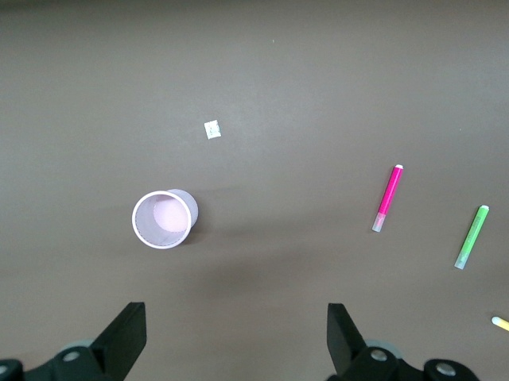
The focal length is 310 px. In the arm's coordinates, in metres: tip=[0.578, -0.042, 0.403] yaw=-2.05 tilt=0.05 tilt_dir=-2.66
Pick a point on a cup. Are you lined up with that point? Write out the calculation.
Cup: pixel (165, 214)
Spot straight below the gripper: (243, 202)
Offset right in the image ≈ -0.139 m
Offset up in the image ≈ -0.017 m
Image right, in the arm's axes = (cos(yaw), sin(yaw)) = (cos(-2.05), sin(-2.05)) = (-0.461, -0.887)
Image up, in the arm's axes = (-sin(yaw), cos(yaw)) = (0.887, -0.461)
Move = offset right × image right + offset up × image up = -0.139 × (-0.461, -0.887) + (-0.017) × (0.887, -0.461) = (0.049, 0.131) m
New position = tip + move = (0.578, -0.042) + (0.049, 0.131) = (0.627, 0.089) m
Distance to move = √(0.049² + 0.131²) = 0.140 m
Lined up (within 0.02 m)? 0.140 ≥ 0.02, so no
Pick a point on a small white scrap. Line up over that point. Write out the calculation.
Small white scrap: pixel (212, 130)
Spot straight below the gripper: (243, 202)
Offset right in the image ≈ -0.053 m
Offset up in the image ≈ 0.132 m
Image right, in the arm's axes = (cos(yaw), sin(yaw)) = (cos(-2.05), sin(-2.05)) = (-0.461, -0.887)
Image up, in the arm's axes = (-sin(yaw), cos(yaw)) = (0.887, -0.461)
Move = offset right × image right + offset up × image up = -0.053 × (-0.461, -0.887) + 0.132 × (0.887, -0.461) = (0.142, -0.014) m
New position = tip + move = (0.578, -0.042) + (0.142, -0.014) = (0.720, -0.056) m
Distance to move = √(0.142² + (-0.014)²) = 0.143 m
Lined up before moving (within 0.02 m)? 0.143 ≥ 0.02, so no
